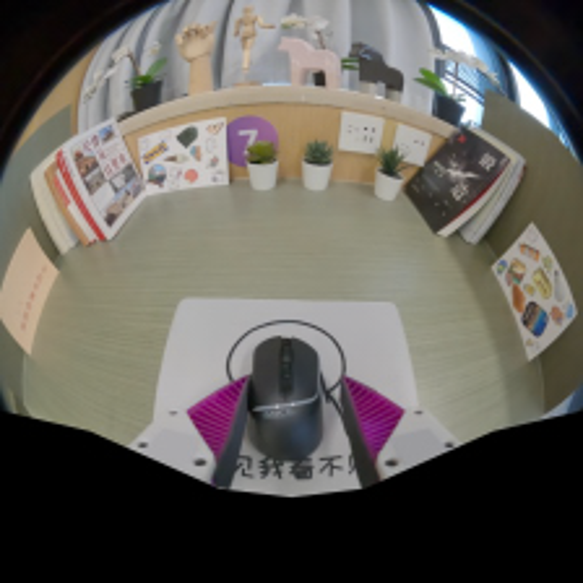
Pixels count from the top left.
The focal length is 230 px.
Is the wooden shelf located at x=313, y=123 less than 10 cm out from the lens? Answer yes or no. no
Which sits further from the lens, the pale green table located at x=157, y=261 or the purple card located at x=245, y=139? the purple card
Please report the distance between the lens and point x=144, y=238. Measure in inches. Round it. 13 in
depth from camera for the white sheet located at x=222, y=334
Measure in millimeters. 224 mm
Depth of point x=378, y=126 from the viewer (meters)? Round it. 0.33 m
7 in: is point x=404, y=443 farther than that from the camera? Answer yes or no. no
